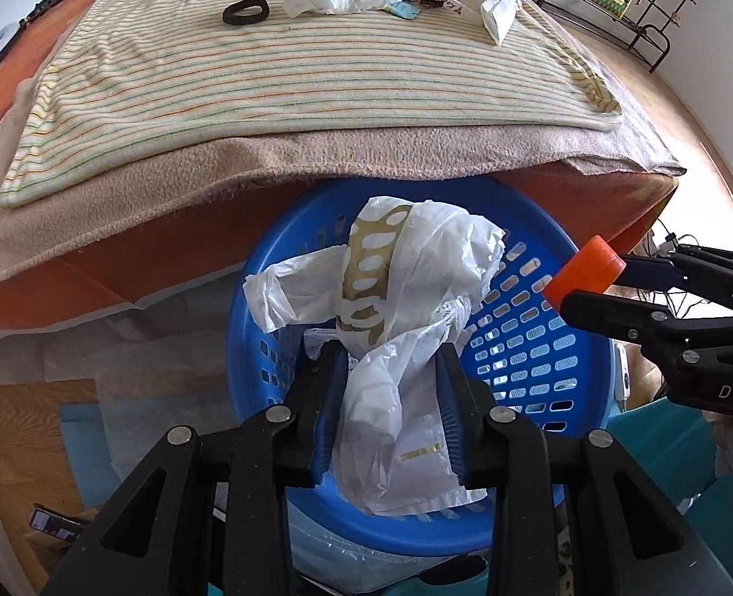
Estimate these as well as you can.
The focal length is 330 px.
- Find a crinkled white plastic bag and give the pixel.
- (400, 294)
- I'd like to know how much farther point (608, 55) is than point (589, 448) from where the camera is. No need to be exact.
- 1132 millimetres.
